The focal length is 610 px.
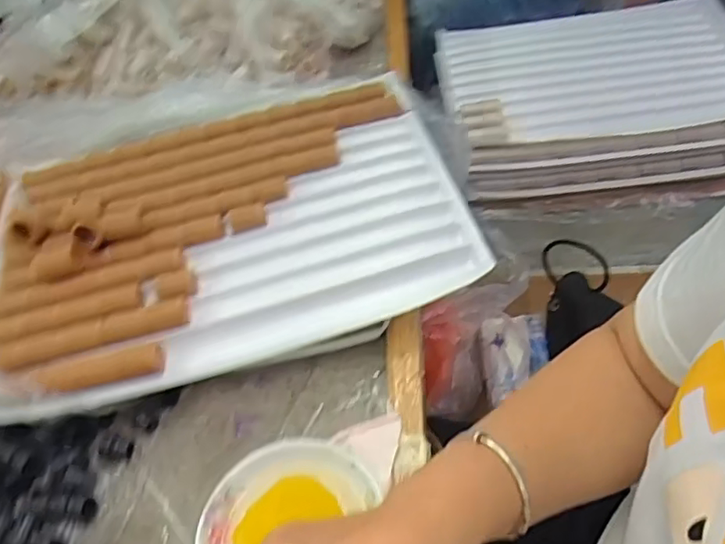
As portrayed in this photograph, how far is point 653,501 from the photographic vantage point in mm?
275

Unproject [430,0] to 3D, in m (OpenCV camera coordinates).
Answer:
(0.119, -0.477, 1.067)

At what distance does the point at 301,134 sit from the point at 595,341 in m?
0.37

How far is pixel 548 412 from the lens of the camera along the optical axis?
349 mm

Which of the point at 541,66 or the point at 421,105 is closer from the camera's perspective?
the point at 421,105

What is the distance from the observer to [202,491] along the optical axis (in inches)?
18.98

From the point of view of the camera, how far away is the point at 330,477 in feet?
1.48

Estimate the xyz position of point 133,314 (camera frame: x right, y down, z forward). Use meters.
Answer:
(-0.192, 0.036, 0.510)

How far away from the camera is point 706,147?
839 millimetres

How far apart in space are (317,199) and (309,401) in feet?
0.63

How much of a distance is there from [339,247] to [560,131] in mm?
454

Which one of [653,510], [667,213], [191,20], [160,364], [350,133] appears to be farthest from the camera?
[667,213]

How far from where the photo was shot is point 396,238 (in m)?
0.54

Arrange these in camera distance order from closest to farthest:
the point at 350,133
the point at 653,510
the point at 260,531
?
the point at 653,510 < the point at 260,531 < the point at 350,133

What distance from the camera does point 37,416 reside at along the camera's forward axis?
18.78 inches

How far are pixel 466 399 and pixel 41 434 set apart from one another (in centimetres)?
53.2

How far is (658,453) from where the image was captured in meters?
0.27

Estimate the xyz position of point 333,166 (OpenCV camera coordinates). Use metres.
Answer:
(-0.029, -0.106, 0.611)

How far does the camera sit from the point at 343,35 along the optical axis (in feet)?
2.77

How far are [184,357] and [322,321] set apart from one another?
11.5cm

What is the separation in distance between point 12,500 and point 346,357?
29.0 centimetres

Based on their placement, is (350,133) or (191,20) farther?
(191,20)

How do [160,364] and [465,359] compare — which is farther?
[465,359]
